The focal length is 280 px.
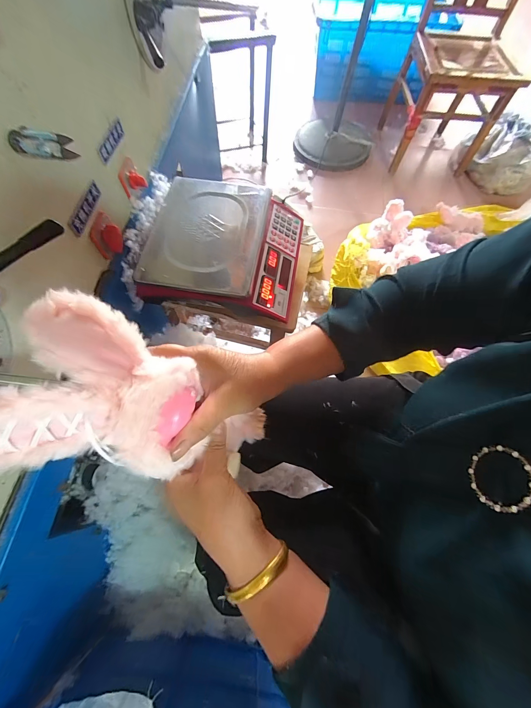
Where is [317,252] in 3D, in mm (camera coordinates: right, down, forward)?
(211, -413, 1148)

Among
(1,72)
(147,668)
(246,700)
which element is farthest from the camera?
(147,668)

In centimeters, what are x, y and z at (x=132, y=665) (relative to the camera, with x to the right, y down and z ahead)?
(-26.7, 62.6, 56.5)

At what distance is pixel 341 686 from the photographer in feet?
0.639

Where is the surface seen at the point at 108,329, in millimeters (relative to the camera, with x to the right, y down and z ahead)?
(-119, -19, 212)

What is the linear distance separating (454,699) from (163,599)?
0.730 meters

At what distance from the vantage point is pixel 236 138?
155.1cm

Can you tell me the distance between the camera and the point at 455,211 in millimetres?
1270

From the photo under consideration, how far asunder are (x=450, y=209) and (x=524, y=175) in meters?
0.488

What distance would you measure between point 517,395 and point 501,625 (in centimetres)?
11.9

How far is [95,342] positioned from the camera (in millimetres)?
208

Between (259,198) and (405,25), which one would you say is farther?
(405,25)

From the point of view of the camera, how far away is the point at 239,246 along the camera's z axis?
22.10 inches

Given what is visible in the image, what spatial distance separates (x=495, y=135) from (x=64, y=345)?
2064 mm

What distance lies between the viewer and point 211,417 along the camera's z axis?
0.764 feet

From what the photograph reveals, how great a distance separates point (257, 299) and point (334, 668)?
49.0 centimetres

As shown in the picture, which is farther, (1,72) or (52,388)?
(1,72)

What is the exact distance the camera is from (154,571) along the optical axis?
2.045ft

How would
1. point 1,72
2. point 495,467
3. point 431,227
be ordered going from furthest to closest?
point 431,227 > point 1,72 > point 495,467

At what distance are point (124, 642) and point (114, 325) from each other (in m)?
0.805

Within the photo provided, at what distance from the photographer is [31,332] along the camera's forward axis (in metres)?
0.208

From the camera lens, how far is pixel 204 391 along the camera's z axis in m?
0.250

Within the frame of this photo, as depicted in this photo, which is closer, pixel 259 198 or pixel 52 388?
pixel 52 388
